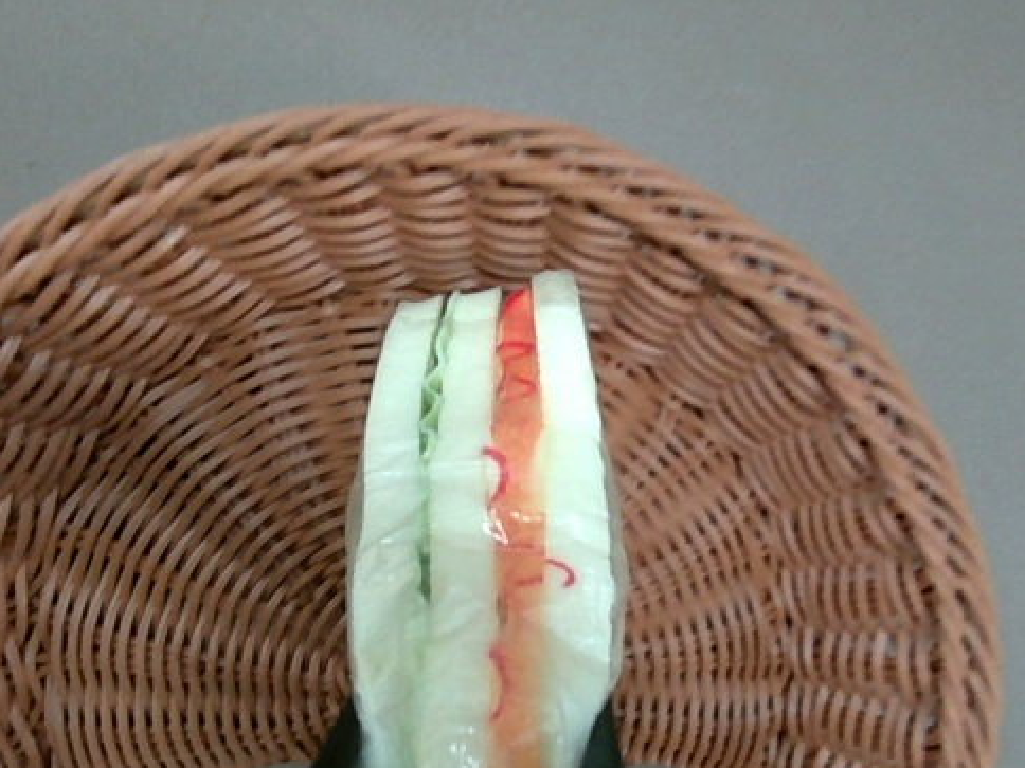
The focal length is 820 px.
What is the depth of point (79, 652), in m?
0.230
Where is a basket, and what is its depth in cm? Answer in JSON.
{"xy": [119, 521], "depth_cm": 22.8}
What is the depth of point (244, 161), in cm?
17.9
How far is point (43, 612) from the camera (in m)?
0.229
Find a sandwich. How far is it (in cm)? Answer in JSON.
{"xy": [490, 582], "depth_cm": 13.9}
